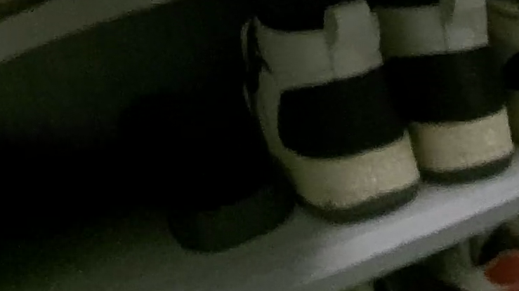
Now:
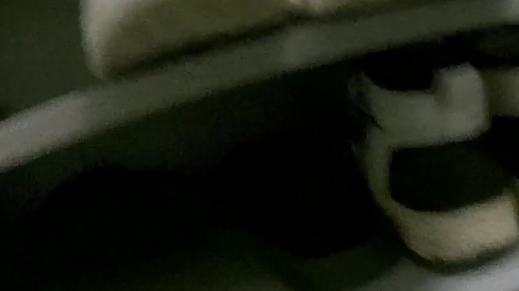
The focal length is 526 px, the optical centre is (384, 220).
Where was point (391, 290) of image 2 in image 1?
[284, 242]
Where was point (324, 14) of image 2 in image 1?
out of view
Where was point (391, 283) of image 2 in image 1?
[284, 235]
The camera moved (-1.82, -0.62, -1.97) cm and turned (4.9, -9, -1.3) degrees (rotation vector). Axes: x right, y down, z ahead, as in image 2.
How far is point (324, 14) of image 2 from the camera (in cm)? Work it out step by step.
In image 1: out of view, so can't triangulate
Estimated depth ≈ 23.2 cm
